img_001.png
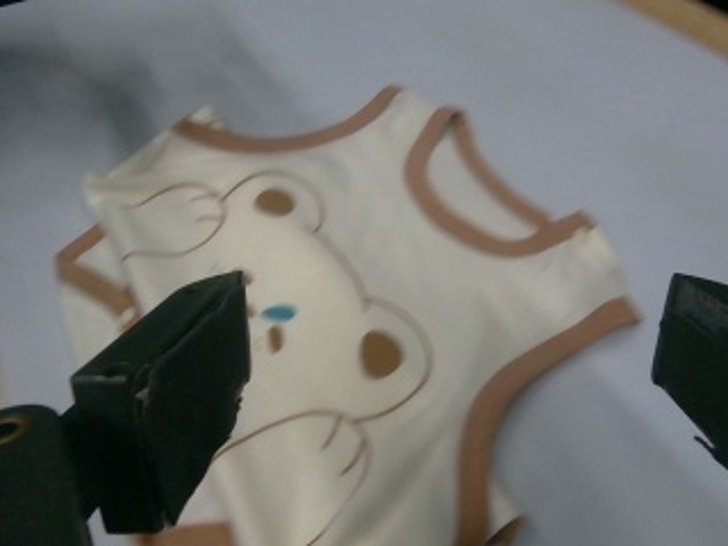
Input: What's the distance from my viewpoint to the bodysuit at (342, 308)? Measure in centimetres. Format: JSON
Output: {"answer_cm": 25}
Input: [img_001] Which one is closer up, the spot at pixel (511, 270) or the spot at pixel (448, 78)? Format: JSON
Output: {"answer": "spot at pixel (511, 270)"}
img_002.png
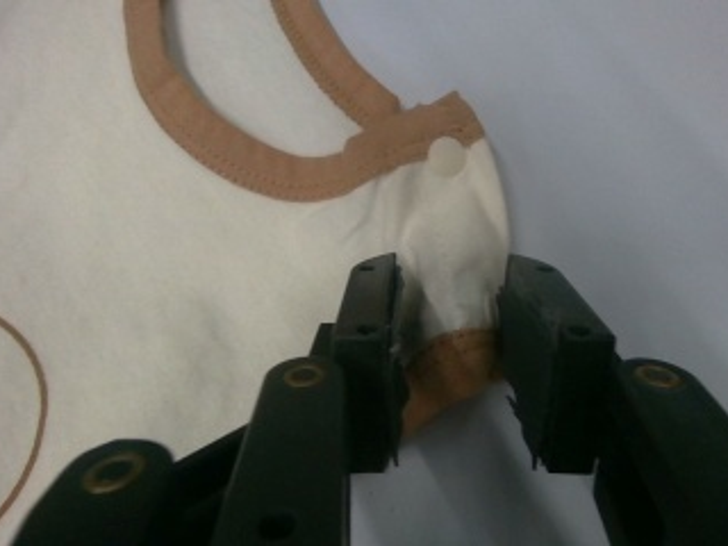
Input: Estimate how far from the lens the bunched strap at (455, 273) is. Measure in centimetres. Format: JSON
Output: {"answer_cm": 9}
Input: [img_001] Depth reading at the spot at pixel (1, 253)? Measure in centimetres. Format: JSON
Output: {"answer_cm": 28}
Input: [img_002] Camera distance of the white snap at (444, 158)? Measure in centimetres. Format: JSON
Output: {"answer_cm": 10}
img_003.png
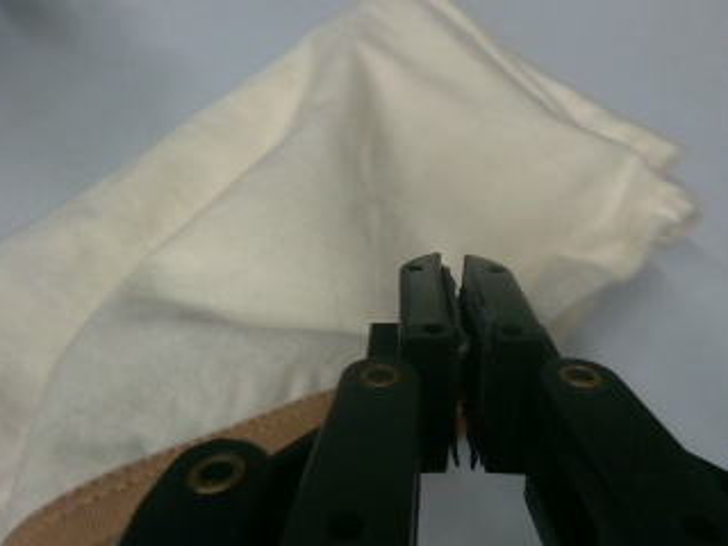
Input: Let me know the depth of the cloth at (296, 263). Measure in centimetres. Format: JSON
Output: {"answer_cm": 10}
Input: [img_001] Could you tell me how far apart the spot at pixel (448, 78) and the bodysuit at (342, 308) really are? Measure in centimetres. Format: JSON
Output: {"answer_cm": 21}
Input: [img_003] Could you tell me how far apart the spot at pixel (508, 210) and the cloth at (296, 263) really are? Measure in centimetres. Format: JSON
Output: {"answer_cm": 7}
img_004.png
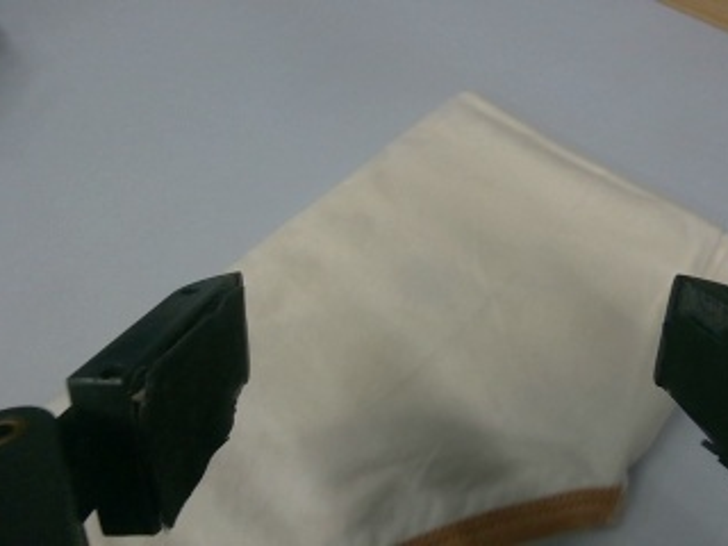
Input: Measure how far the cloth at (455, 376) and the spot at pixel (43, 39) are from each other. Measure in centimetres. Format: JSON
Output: {"answer_cm": 35}
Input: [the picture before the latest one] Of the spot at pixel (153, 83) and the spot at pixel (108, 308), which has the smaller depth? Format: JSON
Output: {"answer": "spot at pixel (108, 308)"}
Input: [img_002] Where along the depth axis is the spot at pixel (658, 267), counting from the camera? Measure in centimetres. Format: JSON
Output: {"answer_cm": 11}
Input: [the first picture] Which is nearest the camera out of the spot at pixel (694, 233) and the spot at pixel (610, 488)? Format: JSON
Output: {"answer": "spot at pixel (610, 488)"}
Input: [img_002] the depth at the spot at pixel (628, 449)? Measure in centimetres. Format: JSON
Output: {"answer_cm": 6}
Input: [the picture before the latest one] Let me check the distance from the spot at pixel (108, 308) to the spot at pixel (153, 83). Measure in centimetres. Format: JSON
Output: {"answer_cm": 12}
